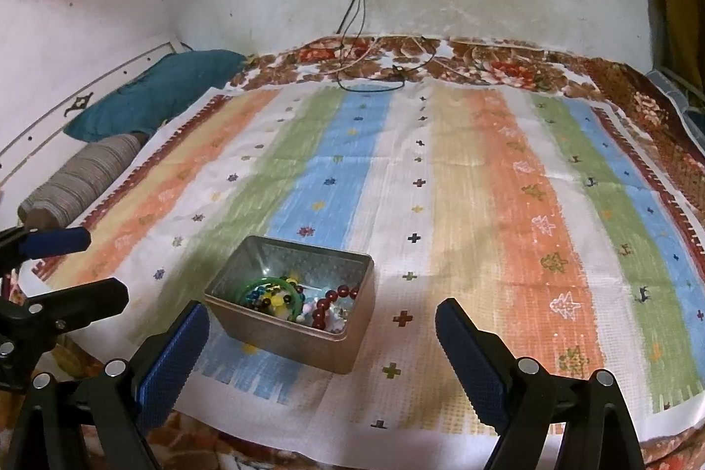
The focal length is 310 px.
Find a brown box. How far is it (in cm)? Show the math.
Position in the image: (258, 257)
Edge pixels: (273, 352), (305, 244)
Span in the image = √((305 − 273)² + (352 − 244)²) = 113 px
Actual span ≈ 11.3 cm
Distance = focal length × actual span ÷ span in the image = 310 × 11.3 ÷ 113 = 31.0 cm
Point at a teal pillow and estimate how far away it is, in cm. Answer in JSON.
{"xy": [180, 78], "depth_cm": 88.8}
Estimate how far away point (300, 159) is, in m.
0.557
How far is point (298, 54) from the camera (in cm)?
103.6
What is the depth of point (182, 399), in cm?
23.3
